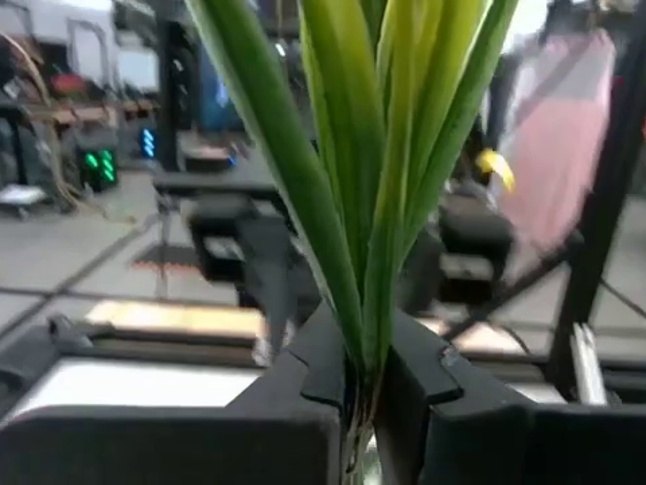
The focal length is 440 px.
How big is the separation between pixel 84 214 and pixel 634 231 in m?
5.609

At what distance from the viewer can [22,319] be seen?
2.361 metres

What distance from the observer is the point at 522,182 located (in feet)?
13.683

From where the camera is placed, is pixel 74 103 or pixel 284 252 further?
pixel 74 103

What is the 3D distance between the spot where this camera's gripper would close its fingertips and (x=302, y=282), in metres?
0.159

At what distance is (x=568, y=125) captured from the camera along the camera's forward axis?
12.603ft

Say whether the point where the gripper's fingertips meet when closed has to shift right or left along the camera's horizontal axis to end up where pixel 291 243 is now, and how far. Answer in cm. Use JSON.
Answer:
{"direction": "left", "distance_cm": 2.7}

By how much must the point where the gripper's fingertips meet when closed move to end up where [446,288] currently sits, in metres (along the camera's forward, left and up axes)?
(0.148, -0.065, -0.007)

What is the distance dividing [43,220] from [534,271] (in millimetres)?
4437

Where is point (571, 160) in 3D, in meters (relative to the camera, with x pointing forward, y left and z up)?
(3.852, -2.173, 0.713)

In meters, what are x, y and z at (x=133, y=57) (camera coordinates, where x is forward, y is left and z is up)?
(5.176, 2.274, 2.223)

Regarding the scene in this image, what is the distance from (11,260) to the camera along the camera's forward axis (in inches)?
121.83

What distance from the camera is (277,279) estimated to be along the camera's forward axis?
9.65 inches

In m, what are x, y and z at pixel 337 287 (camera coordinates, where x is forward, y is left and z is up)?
(0.077, -0.002, -0.008)

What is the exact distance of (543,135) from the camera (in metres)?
3.998

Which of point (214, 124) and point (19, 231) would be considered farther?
point (19, 231)

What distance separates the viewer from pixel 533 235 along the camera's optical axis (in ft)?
13.673

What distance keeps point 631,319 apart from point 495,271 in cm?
315.8

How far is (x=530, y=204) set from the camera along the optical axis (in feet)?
13.604

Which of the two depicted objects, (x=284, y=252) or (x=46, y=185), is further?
(x=46, y=185)

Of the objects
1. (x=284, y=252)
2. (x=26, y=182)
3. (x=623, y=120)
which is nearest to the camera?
(x=284, y=252)

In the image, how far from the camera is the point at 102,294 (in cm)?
270.9

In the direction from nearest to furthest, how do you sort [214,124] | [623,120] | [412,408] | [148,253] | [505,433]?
[505,433]
[412,408]
[623,120]
[214,124]
[148,253]

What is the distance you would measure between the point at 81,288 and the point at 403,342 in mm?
3108

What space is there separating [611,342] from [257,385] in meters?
3.013

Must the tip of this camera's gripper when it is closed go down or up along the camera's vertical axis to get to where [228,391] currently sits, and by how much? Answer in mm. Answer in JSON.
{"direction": "down", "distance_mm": 183}

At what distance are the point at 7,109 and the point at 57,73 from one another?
982 millimetres
